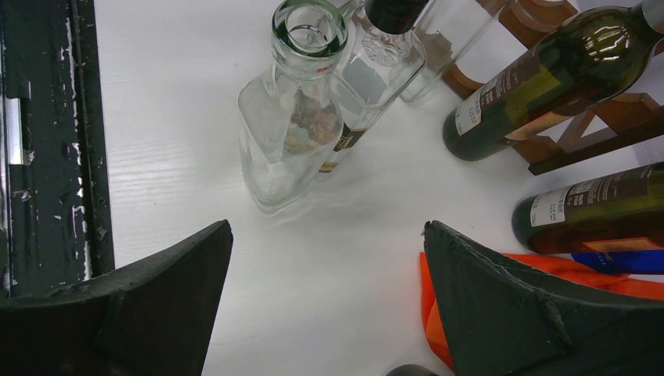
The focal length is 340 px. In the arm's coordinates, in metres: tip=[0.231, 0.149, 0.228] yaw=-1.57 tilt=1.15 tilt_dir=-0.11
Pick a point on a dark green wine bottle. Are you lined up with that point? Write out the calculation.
Dark green wine bottle: at (589, 59)
Spot straight below the gripper: (279, 255)
Gap right in the image: about 0.212 m
Gap up in the image: about 0.138 m
Image right, in the arm's axes = (cos(yaw), sin(yaw)) = (cos(-1.57), sin(-1.57)) = (0.001, -1.000)
Image up, in the arm's axes = (-sin(yaw), cos(yaw)) = (1.000, 0.001)
Move = gap right * image right + gap up * image up = 0.212 * (0.001, -1.000) + 0.138 * (1.000, 0.001) = (0.138, -0.212) m
Goal = tip + move = (0.231, 0.149) + (0.138, -0.212) = (0.369, -0.063) m
Distance to move = sqrt(0.138^2 + (-0.212)^2) = 0.253 m
Lined up (within 0.02 m)? 0.253 >= 0.02, so no
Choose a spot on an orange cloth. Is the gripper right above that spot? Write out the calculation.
Orange cloth: at (559, 266)
Spot straight below the gripper: (279, 255)
Gap right in the image: about 0.331 m
Gap up in the image: about -0.011 m
Image right, in the arm's axes = (cos(yaw), sin(yaw)) = (cos(-1.57), sin(-1.57)) = (0.001, -1.000)
Image up, in the arm's axes = (-sin(yaw), cos(yaw)) = (1.000, 0.001)
Move = gap right * image right + gap up * image up = 0.331 * (0.001, -1.000) + (-0.011) * (1.000, 0.001) = (-0.011, -0.331) m
Goal = tip + move = (0.231, 0.149) + (-0.011, -0.331) = (0.220, -0.182) m
Distance to move = sqrt((-0.011)^2 + (-0.331)^2) = 0.331 m
Lined up (within 0.02 m)? 0.331 >= 0.02, so no
